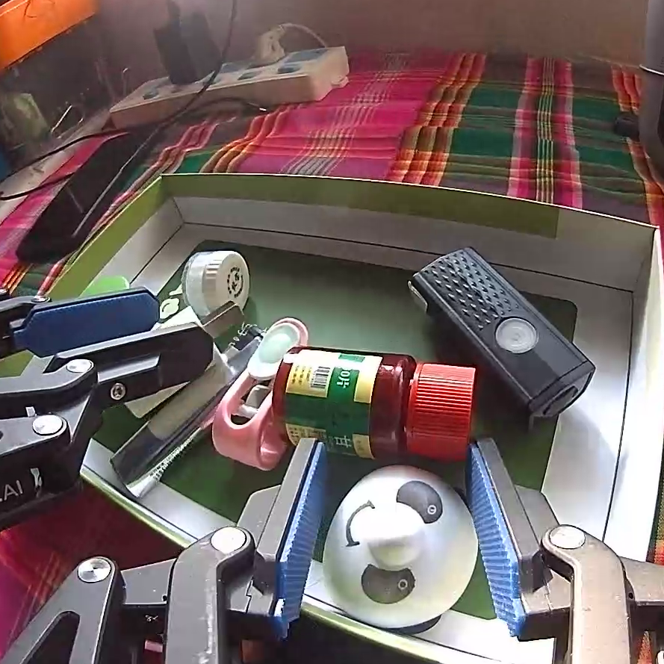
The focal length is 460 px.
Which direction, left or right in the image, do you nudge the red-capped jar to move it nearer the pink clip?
left
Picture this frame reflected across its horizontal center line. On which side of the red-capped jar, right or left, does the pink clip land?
left
